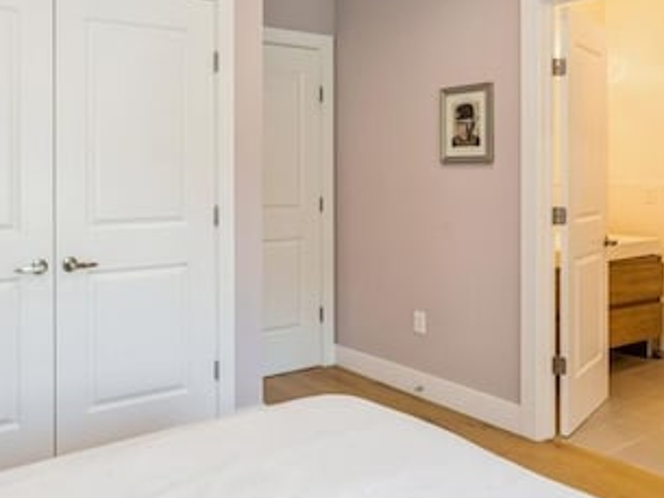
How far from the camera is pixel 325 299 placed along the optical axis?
4333 millimetres

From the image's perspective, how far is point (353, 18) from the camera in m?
4.01

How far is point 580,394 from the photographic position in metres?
3.45

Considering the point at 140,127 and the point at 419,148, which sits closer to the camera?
the point at 140,127

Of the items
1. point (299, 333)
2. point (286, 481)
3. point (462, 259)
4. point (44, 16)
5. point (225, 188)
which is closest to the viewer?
point (286, 481)

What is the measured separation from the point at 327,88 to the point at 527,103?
1.45 m

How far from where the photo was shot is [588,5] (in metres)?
3.70

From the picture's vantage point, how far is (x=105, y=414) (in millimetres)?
2712

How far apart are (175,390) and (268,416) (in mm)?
1261

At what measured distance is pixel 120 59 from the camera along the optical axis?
2595mm

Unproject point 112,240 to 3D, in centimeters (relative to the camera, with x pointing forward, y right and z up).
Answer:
(266, -94, 4)

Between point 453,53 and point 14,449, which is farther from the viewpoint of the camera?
point 453,53

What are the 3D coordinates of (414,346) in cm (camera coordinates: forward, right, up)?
(386, 45, -54)

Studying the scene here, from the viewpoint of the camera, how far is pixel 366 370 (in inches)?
164

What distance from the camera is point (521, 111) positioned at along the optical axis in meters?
3.17

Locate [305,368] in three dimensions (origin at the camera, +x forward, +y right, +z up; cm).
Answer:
(428, -19, -76)

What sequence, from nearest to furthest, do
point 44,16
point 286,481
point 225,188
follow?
point 286,481, point 44,16, point 225,188

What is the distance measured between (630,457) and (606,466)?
6.5 inches

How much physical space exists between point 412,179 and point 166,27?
169 centimetres

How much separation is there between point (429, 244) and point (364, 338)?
2.70 ft

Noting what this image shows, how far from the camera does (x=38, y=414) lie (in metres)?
2.52

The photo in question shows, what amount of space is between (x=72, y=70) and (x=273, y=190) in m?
1.74

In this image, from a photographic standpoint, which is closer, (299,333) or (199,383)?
(199,383)
